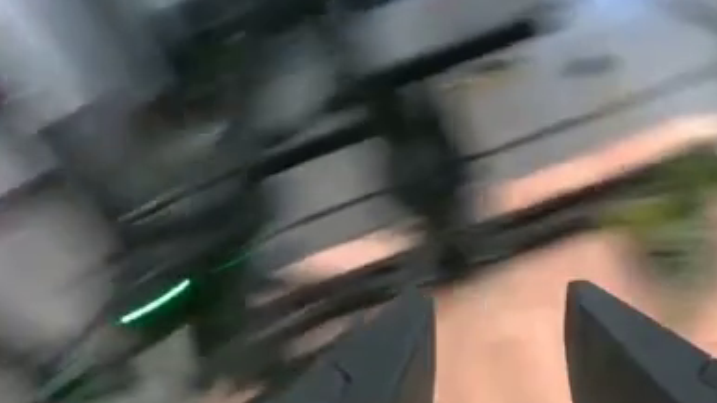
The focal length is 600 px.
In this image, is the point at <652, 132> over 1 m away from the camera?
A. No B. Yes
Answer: A
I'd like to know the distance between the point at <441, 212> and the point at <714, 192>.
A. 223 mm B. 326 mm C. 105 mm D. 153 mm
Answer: B
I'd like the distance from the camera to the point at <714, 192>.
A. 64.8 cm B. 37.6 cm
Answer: A
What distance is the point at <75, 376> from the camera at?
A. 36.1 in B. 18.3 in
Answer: A
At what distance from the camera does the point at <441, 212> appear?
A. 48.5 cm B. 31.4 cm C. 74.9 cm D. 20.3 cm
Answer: C
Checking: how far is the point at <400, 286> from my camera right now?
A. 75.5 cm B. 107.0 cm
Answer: A
